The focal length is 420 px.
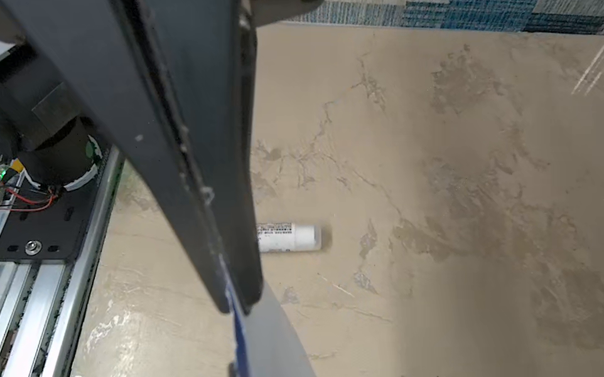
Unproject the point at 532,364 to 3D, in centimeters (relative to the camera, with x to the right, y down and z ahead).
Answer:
(20.2, 14.4, 36.5)

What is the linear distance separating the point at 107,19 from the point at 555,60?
65.8cm

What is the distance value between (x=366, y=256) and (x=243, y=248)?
33.3cm

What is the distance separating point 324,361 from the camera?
36.3 centimetres

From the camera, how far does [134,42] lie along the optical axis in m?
0.08

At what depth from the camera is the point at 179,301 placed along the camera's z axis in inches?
15.28

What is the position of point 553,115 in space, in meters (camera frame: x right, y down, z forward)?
(0.323, -0.089, 0.525)

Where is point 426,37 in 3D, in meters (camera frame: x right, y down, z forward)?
(0.181, -0.204, 0.597)

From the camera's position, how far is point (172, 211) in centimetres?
9.0

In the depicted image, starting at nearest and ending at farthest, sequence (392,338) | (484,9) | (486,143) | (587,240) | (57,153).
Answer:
(392,338)
(57,153)
(587,240)
(486,143)
(484,9)

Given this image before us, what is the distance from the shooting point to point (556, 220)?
0.44m

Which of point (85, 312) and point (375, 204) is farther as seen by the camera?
point (375, 204)

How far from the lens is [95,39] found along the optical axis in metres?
0.08

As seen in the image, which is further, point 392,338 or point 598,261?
point 598,261

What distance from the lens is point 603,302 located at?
1.298 feet

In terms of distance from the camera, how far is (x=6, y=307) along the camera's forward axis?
38.2 cm

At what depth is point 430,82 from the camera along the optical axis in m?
0.55

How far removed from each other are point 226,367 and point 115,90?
1.052 feet

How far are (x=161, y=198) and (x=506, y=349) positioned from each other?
1.231 feet

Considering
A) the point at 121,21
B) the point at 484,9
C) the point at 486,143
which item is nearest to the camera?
the point at 121,21

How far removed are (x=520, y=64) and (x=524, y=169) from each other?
0.18m

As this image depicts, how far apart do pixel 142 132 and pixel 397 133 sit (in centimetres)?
44.5

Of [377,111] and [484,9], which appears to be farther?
[484,9]
